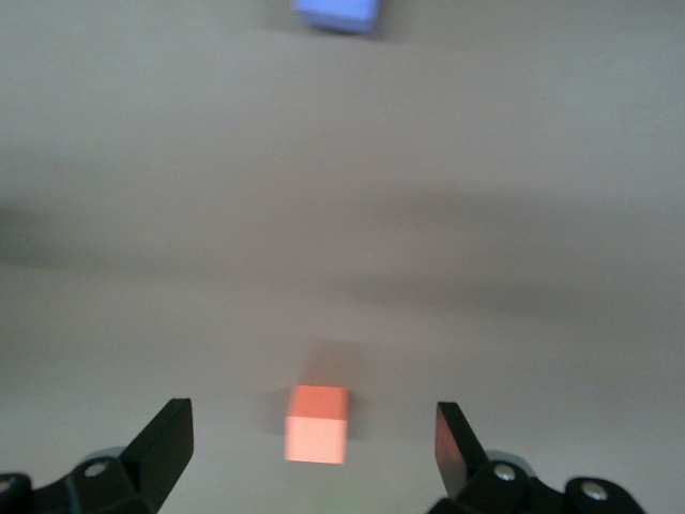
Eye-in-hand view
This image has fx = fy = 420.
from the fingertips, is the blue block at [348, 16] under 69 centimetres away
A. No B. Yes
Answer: B
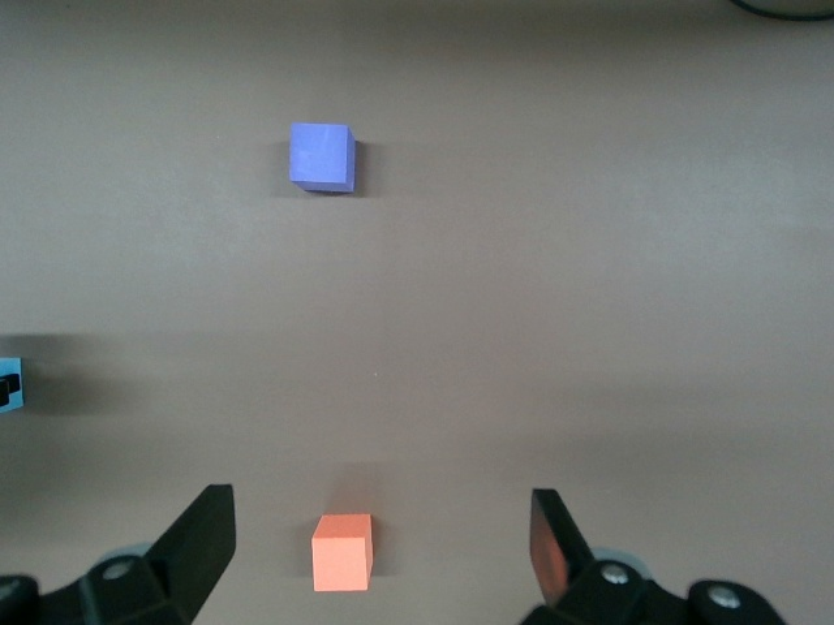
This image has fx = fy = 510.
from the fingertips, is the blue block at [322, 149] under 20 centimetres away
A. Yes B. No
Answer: B
